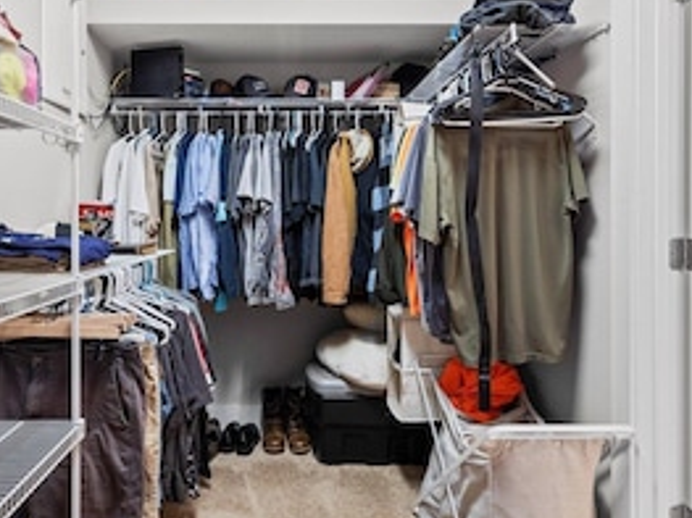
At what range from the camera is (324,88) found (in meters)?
3.29

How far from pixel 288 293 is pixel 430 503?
1.09 meters

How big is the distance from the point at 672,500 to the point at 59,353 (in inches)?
65.8

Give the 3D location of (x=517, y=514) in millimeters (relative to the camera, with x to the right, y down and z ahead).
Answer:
(456, 694, 1868)

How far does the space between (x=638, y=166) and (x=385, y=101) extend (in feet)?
4.74

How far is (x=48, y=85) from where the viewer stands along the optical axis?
2113 millimetres

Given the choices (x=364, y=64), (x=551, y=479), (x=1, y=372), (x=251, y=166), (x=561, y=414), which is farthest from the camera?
(x=364, y=64)

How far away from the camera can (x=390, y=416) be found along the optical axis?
3092 millimetres

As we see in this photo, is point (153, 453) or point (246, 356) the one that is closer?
point (153, 453)

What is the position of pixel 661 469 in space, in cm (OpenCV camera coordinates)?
(84, 56, 187)

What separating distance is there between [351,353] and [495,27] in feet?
5.44

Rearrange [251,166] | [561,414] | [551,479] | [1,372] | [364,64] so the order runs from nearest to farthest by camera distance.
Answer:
[1,372]
[551,479]
[561,414]
[251,166]
[364,64]

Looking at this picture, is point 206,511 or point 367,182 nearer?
point 206,511

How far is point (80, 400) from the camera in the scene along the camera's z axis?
1.55m

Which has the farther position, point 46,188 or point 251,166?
point 251,166

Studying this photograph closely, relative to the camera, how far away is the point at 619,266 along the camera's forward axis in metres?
1.92

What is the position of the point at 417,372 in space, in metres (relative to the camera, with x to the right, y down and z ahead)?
(0.24, 0.40, 2.41)

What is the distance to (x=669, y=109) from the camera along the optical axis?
1813 millimetres

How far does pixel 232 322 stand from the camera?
3501 mm

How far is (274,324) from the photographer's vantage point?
353 centimetres

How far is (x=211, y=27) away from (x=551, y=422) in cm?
212

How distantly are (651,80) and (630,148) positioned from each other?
189mm

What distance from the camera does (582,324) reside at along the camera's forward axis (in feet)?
7.09
